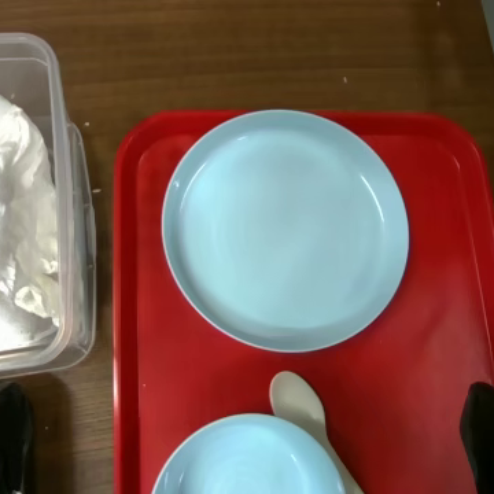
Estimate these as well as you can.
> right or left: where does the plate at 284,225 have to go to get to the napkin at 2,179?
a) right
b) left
b
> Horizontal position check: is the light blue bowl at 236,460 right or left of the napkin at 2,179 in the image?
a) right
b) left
a
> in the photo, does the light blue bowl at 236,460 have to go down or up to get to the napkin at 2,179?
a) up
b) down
a
